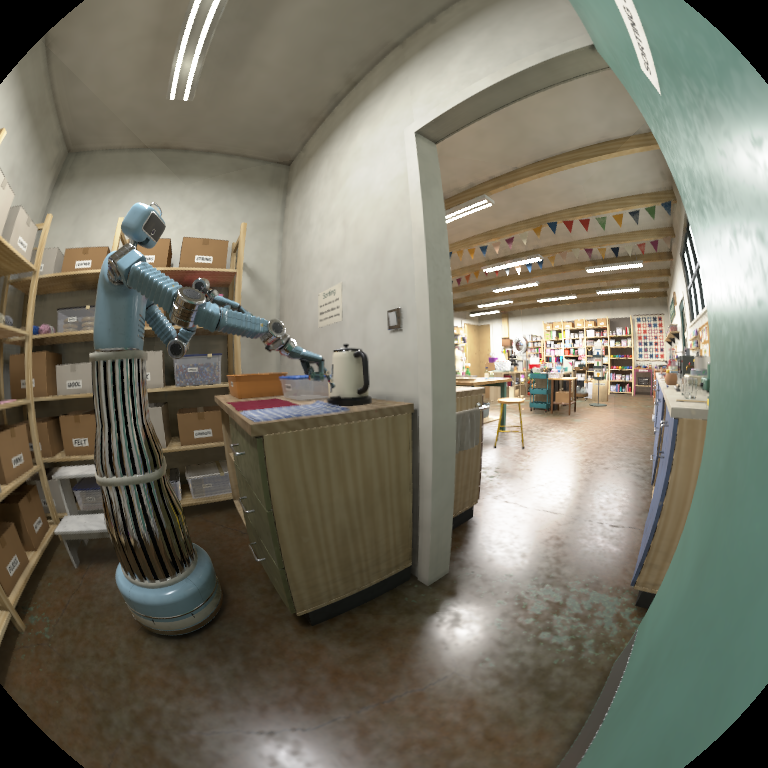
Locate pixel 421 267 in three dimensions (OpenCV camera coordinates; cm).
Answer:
(14.2, -44.3, 105.0)

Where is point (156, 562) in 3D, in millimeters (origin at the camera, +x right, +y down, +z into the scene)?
(-802, 630, 677)

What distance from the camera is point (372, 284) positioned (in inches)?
51.97

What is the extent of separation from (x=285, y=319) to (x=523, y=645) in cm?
255.4

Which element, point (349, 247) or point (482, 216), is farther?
point (482, 216)

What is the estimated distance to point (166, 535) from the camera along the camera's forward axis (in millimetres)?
743

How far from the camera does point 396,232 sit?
3.810 feet

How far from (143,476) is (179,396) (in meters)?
1.45

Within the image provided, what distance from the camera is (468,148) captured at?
210.1 cm

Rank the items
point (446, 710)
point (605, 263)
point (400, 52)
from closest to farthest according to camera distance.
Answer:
1. point (446, 710)
2. point (400, 52)
3. point (605, 263)

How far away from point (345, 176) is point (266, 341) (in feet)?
4.21

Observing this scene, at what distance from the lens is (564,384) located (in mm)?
5874

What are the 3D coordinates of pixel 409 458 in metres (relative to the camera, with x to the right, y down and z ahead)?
(0.101, 0.294, 1.130)

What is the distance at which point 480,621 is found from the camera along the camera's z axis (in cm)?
84.8

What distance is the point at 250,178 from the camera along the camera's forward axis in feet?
6.86

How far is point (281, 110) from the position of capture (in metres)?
1.51

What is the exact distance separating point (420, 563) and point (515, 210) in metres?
4.13

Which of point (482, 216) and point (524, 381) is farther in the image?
point (524, 381)

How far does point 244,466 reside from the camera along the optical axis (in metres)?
1.00

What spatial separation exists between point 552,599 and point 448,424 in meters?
0.93

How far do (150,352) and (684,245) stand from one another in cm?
578.6

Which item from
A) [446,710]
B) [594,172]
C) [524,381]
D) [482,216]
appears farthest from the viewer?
[524,381]
